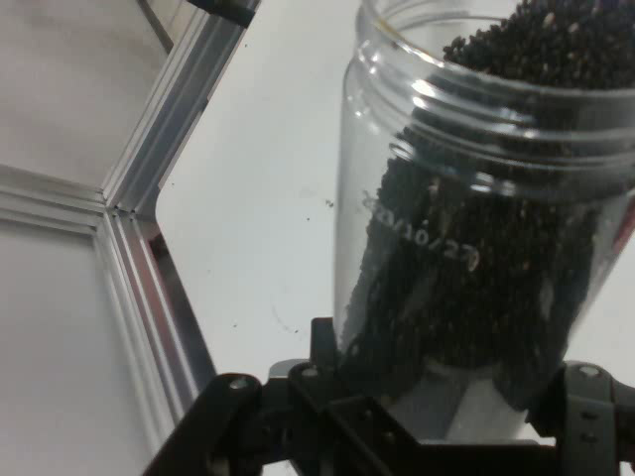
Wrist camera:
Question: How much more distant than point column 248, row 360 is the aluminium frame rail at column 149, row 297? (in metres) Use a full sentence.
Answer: The camera's distance to the aluminium frame rail at column 149, row 297 is greater than its distance to point column 248, row 360 by 0.305 meters.

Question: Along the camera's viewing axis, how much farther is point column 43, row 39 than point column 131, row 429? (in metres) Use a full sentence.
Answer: From the viewpoint, point column 43, row 39 is farther than point column 131, row 429 by approximately 0.803 meters.

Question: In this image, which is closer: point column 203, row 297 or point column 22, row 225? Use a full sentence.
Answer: Checking point column 203, row 297 against point column 22, row 225, the one with less depth is point column 203, row 297.

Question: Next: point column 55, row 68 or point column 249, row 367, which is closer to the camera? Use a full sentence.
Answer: Out of point column 55, row 68 and point column 249, row 367, closest to the camera is point column 249, row 367.

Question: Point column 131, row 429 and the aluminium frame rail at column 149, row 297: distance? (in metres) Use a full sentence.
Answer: Going straight from point column 131, row 429 to the aluminium frame rail at column 149, row 297 covers 0.199 meters.

